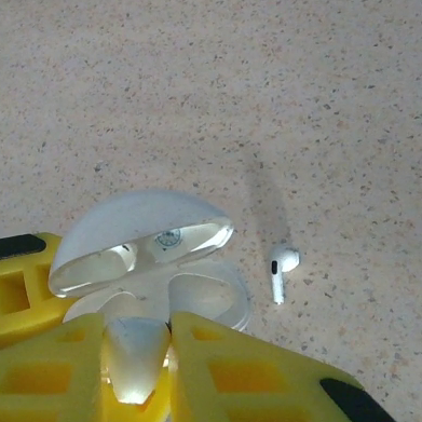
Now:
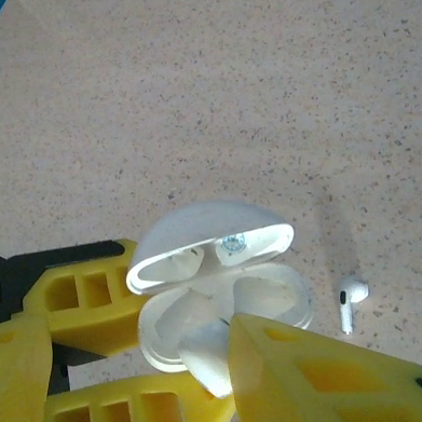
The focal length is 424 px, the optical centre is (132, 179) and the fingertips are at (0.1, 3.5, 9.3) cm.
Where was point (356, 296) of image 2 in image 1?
[287, 265]
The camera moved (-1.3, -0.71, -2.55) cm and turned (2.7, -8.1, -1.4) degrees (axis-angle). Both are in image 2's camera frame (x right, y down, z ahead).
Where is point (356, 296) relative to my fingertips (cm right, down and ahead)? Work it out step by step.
Same point in image 1: (287, 265)
Lens distortion: small
Without the rotation = (287, 265) rotated by (-2.7, 8.1, 1.4) degrees = (359, 297)
Disparity in x = 359 - 356 = 3 px, too small to triangulate
Depth ≈ 24.3 cm
Right of the camera ≈ 13.0 cm
Down from the camera ≈ 6.8 cm
From the fingertips = (right, down, depth) - fingertips = (13.0, 6.8, 24.3) - (0.1, 3.5, 9.3) = (12.9, 3.3, 15.0) cm
If I closed now, would that point be between the fingertips? no
